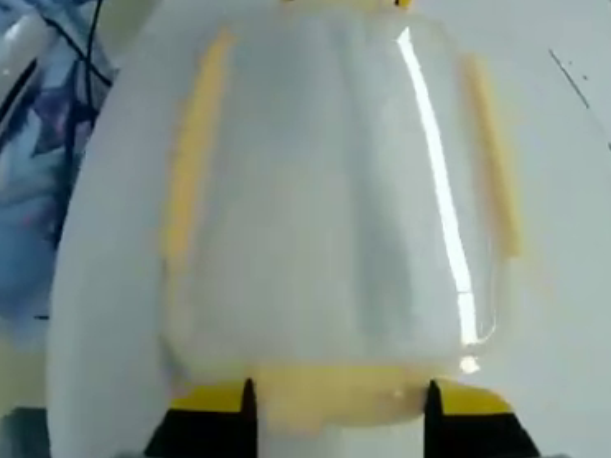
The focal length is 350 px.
> How much deeper does pixel x=567, y=182 sit in the image than pixel x=455, y=424?
17.7cm.
> What distance is pixel x=84, y=290 from the camera at?
21.2cm.
> Answer this for the image: pixel x=127, y=188 closer to the camera than pixel x=68, y=297?
No.
> camera to pixel x=501, y=330 distance pls
19.7cm.
> Give an estimate of the distance between pixel x=68, y=297 and pixel x=567, y=182.
43.1cm.
